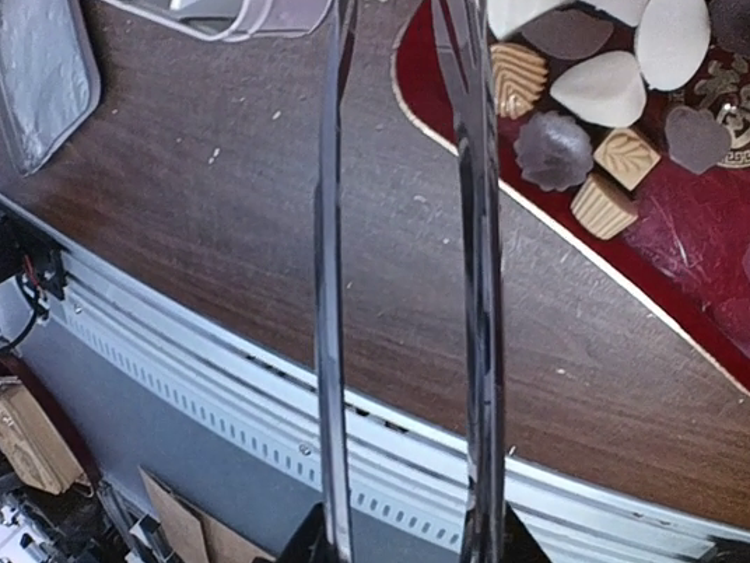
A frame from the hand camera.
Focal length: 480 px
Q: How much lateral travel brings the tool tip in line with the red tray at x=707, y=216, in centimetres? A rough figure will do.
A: right 12 centimetres
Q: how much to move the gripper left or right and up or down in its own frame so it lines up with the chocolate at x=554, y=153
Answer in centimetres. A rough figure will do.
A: right 5 centimetres and up 6 centimetres
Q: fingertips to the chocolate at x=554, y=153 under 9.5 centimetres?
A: nope
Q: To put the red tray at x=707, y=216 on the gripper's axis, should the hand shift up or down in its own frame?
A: up
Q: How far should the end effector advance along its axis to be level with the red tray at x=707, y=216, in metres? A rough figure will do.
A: 0.10 metres
